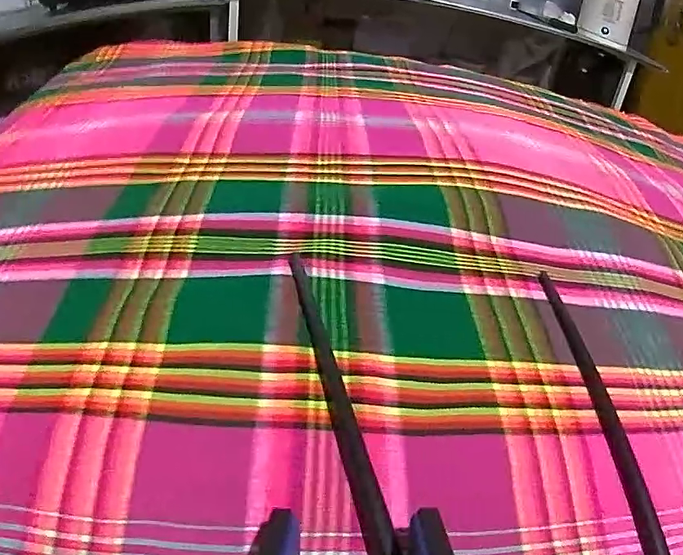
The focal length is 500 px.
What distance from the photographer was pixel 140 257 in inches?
7.65

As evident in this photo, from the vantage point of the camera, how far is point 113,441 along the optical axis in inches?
5.09

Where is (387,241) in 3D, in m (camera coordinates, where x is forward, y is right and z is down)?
(0.215, 0.019, -0.016)

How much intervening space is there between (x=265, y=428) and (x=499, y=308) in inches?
4.12

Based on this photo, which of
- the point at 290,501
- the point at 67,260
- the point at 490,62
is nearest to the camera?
the point at 290,501

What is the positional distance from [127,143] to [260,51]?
24.4 cm

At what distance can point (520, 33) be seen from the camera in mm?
1340

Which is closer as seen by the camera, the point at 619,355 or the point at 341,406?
the point at 341,406

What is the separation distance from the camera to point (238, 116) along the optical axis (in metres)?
0.313

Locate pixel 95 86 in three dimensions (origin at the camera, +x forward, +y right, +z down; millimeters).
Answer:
(374, -205, -174)

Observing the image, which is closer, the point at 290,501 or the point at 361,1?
the point at 290,501

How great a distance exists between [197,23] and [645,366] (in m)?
1.139

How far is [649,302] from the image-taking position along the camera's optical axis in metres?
0.212

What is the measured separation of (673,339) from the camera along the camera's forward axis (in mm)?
194

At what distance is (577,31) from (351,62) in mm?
894

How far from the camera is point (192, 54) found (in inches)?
18.01

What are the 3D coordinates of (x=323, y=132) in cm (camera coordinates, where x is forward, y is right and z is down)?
(29.7, -1.1, -8.9)

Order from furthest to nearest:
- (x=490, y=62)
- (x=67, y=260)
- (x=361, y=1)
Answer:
(x=490, y=62) → (x=361, y=1) → (x=67, y=260)

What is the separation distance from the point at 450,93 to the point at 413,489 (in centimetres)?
37.1

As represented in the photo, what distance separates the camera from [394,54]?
139.8 centimetres

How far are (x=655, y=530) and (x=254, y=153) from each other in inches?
9.96

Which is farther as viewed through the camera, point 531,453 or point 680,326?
point 680,326

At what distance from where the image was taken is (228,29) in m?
1.014
